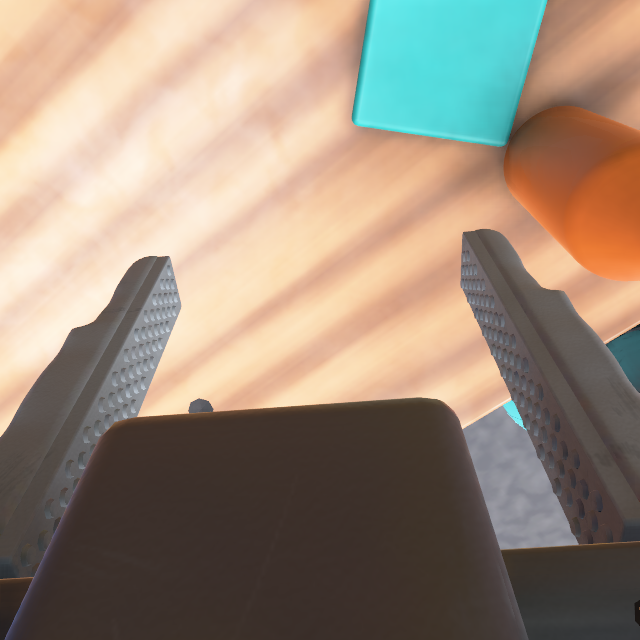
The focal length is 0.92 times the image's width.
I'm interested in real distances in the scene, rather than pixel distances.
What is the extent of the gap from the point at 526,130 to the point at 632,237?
12.0 cm

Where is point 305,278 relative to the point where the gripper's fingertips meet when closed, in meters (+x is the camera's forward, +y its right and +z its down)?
(0.213, -0.009, -0.013)

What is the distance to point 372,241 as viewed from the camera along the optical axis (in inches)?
14.53

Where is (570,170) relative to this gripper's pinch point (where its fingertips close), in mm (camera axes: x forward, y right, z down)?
(87, 109, -50)

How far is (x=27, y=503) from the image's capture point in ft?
0.289

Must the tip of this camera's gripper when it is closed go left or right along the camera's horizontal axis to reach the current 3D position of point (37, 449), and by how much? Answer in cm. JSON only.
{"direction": "left", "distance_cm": 4.6}

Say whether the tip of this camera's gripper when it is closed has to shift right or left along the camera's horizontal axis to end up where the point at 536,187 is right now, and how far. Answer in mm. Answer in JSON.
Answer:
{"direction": "right", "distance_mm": 106}

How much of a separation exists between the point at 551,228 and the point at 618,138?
0.046 m

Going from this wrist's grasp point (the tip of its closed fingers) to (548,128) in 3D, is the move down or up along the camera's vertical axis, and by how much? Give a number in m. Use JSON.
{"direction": "up", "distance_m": 0.083}

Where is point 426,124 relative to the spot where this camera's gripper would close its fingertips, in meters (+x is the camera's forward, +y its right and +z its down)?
(0.159, 0.060, -0.094)

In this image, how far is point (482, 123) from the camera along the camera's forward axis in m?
0.326

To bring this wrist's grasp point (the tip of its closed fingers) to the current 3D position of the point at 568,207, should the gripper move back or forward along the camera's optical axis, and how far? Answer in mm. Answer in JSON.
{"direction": "forward", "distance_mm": 80}

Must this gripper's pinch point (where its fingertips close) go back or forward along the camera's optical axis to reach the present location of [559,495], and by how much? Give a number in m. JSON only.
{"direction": "back", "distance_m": 0.069}

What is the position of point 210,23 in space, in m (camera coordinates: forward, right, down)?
(0.314, -0.058, -0.158)

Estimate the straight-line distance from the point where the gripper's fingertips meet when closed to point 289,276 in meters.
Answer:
0.214

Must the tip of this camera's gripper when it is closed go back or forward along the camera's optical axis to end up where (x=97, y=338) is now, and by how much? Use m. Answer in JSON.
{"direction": "back", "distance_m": 0.041}

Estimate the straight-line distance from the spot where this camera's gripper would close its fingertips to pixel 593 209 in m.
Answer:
0.133

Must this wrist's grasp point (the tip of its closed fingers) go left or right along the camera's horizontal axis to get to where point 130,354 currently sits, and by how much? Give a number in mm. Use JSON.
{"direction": "left", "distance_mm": 40}

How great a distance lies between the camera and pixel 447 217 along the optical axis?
36.1 cm
